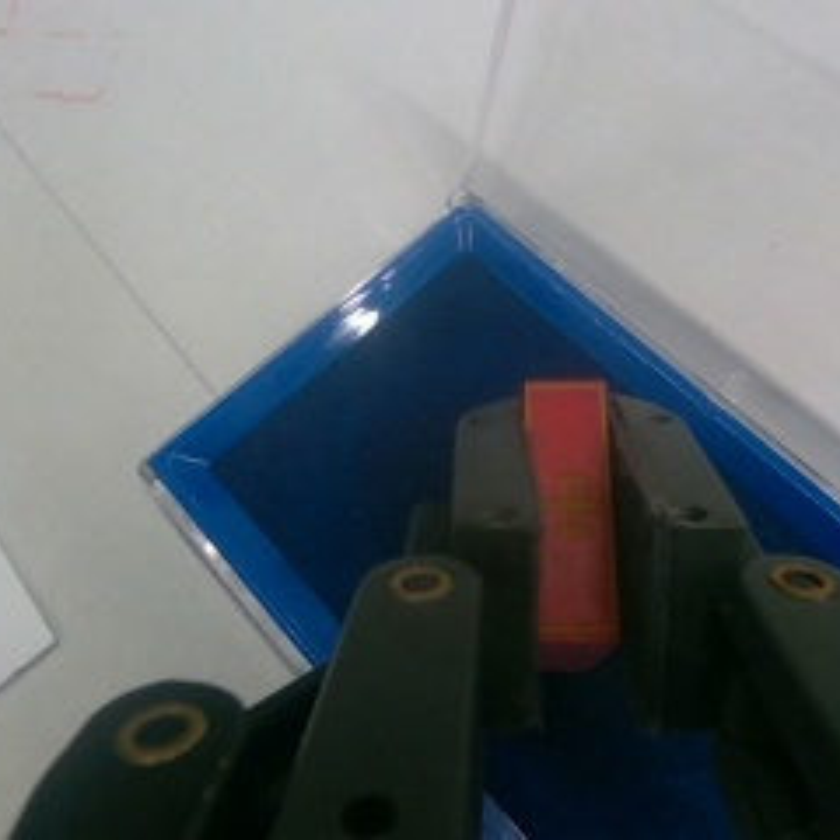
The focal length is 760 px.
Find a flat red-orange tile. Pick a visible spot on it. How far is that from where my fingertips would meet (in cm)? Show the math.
Where the fingertips would meet: pixel (555, 463), depth ≈ 11.2 cm
Flat red-orange tile: pixel (572, 540), depth ≈ 9.2 cm
Forward = object depth - fingertip depth = 9.2 - 11.2 = -2.0 cm
Right of the fingertips ≈ 0.0 cm
Down from the fingertips ≈ 0.8 cm
Distance = √(forward² + right² + down²) = √((-2.0)² + 0.0² + 0.8²) = 2.2 cm
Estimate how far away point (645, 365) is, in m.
0.140
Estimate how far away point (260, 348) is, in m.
0.168
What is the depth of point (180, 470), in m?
0.140
